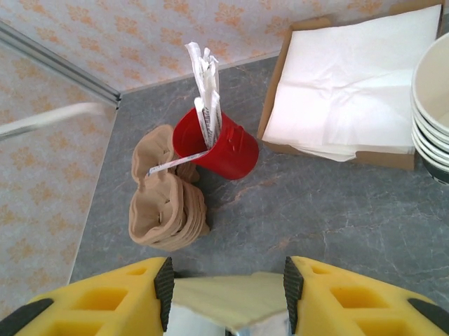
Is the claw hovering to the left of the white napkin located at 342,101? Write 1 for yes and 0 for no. 1
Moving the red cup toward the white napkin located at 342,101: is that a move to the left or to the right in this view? right
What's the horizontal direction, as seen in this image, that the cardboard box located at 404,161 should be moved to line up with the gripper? left
